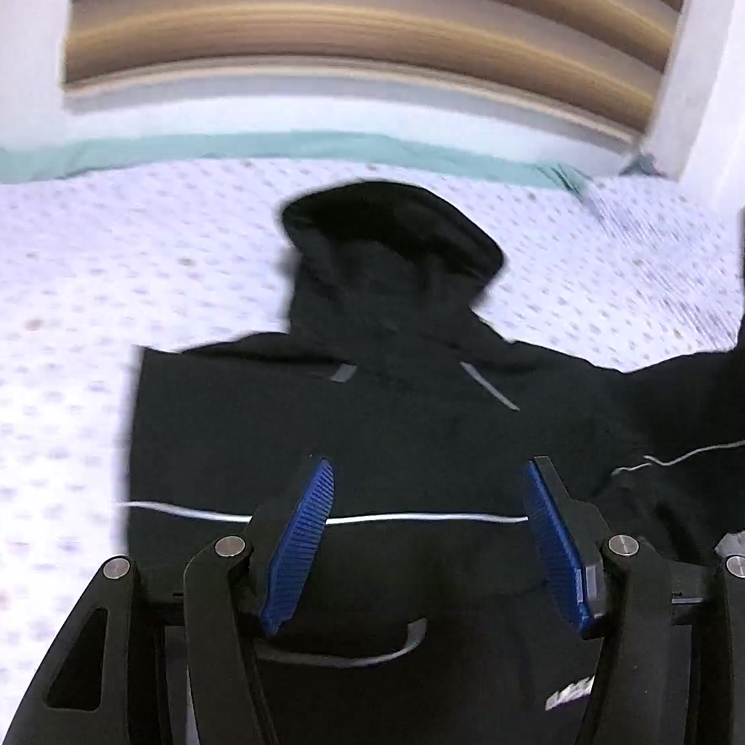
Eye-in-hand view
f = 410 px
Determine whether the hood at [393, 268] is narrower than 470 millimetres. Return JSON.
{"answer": true}
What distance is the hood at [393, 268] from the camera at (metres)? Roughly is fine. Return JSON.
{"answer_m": 0.50}
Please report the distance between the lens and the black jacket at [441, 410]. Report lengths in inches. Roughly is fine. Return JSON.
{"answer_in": 14}
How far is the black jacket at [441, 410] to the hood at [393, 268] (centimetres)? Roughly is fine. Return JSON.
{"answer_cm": 22}
